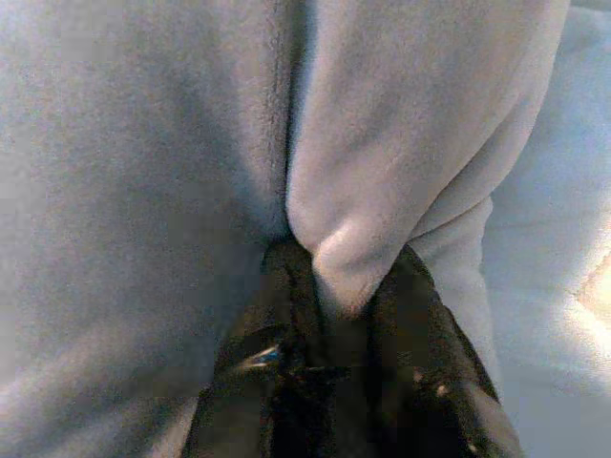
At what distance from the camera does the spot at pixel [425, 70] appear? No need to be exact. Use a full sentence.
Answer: The depth of the spot at pixel [425, 70] is 2 inches.
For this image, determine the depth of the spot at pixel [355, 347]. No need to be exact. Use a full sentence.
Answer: The camera is separated from the spot at pixel [355, 347] by 3 inches.
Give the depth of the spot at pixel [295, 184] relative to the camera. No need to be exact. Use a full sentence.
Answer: The spot at pixel [295, 184] is at a depth of 3 inches.
